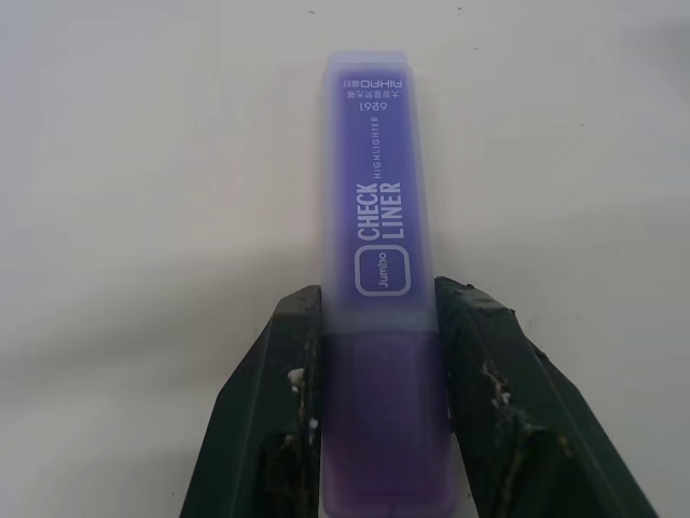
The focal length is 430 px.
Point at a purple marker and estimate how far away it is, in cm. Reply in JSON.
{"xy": [386, 428], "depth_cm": 7.8}
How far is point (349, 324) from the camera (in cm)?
8.5
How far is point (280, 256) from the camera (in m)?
0.11
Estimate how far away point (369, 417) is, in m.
0.08
